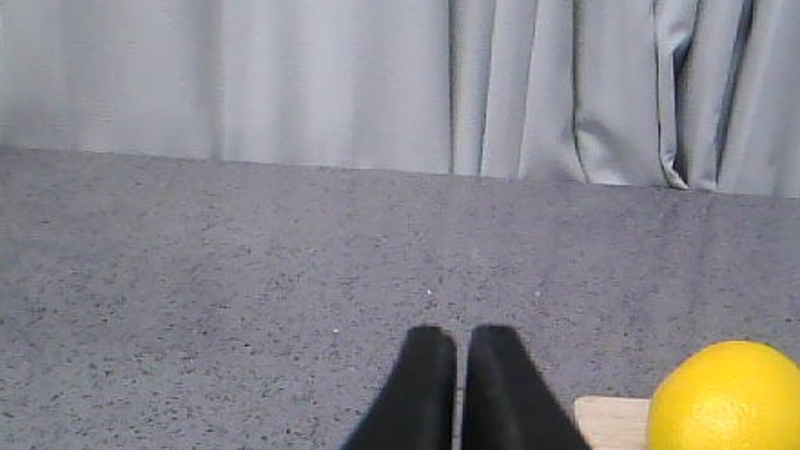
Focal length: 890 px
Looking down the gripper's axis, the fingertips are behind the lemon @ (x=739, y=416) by 203 mm.
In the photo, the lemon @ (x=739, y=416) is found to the right of the gripper.
